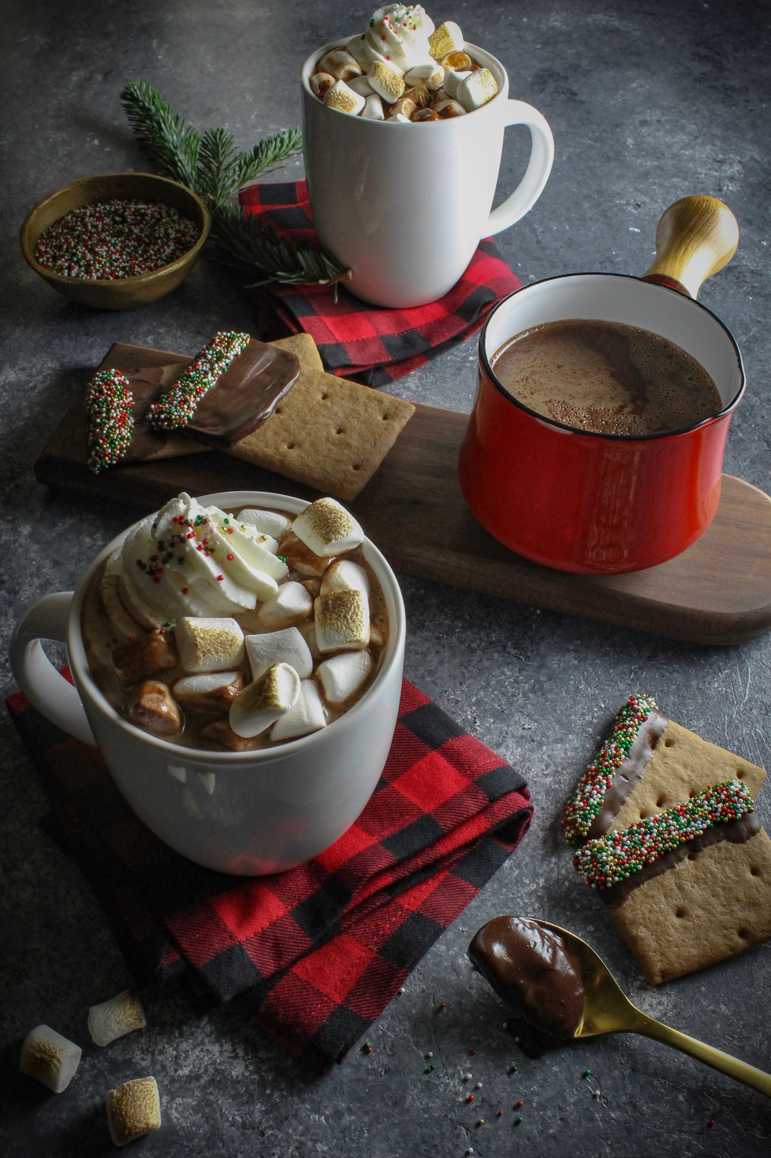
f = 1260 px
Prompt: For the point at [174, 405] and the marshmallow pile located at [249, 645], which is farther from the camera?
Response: The point at [174, 405].

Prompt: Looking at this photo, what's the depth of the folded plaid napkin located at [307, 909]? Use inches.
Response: Approx. 16.7 in.

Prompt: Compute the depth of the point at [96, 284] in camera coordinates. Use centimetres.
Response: Approx. 60.7 cm.

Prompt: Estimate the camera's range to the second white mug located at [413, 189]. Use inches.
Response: Approx. 22.5 in.

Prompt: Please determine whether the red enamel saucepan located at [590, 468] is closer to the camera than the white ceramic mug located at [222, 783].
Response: No.

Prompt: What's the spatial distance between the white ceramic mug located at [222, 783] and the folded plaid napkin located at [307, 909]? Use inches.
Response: Approx. 3.3 in.

